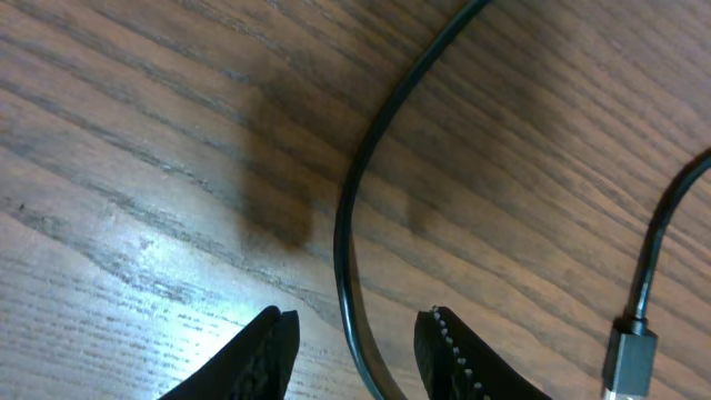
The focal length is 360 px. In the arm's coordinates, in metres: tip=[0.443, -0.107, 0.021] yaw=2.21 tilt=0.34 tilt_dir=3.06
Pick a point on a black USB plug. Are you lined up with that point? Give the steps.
Black USB plug: at (628, 368)
Spot straight below the gripper: (337, 286)
Error right in the image ≈ 0.124 m
Error up in the image ≈ -0.046 m
Image right, in the arm's axes = (cos(yaw), sin(yaw)) = (cos(2.21), sin(2.21)) = (-0.597, 0.803)
Image up, in the arm's axes = (-sin(yaw), cos(yaw)) = (-0.803, -0.597)
Move = error right × image right + error up × image up = 0.124 × (-0.597, 0.803) + (-0.046) × (-0.803, -0.597) = (-0.037, 0.127) m
Target = tip + move = (0.443, -0.107) + (-0.037, 0.127) = (0.406, 0.020) m
Length of the move = √((-0.037)² + 0.127²) = 0.132 m
Lined up (within 0.02 m)? 0.132 ≥ 0.02, so no
